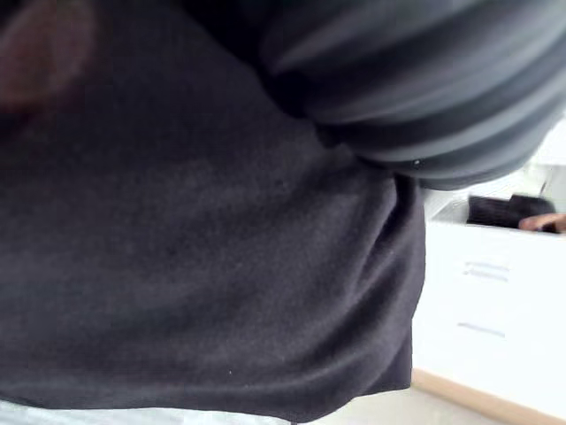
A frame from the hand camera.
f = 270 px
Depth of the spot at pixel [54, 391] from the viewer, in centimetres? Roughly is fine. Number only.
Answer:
6
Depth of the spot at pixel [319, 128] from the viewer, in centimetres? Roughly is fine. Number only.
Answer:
6
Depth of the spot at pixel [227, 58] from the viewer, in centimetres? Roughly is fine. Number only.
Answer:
5
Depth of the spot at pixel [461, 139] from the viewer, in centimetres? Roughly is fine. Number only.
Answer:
6
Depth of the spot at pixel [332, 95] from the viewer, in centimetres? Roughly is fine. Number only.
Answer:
5
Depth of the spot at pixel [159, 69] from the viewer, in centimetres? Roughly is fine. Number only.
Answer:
5
